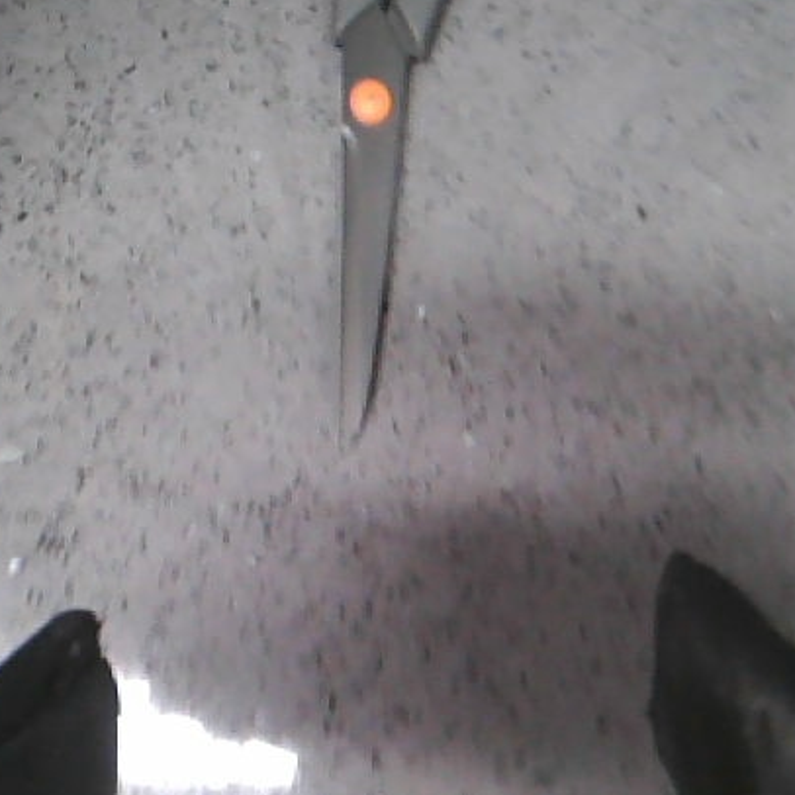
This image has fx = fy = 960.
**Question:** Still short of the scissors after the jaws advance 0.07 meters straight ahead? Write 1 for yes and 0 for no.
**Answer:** 1

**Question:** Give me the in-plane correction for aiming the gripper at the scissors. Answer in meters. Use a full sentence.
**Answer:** To point right at the scissors, I need to shift 0.000 meters left and 0.081 meters up.

